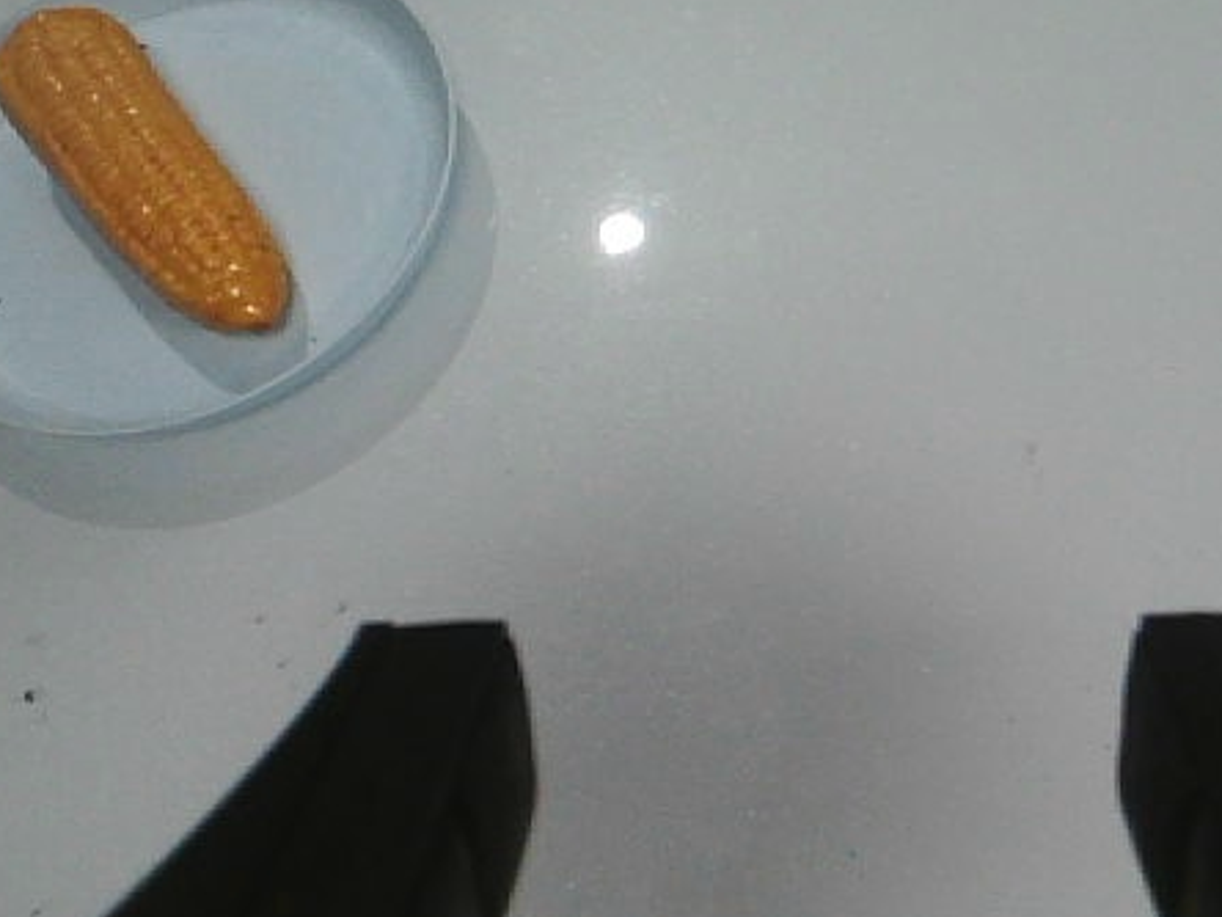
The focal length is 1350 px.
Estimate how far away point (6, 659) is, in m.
0.39
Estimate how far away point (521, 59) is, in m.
0.46
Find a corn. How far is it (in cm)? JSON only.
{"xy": [81, 89], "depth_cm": 41.7}
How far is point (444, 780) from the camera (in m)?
0.09
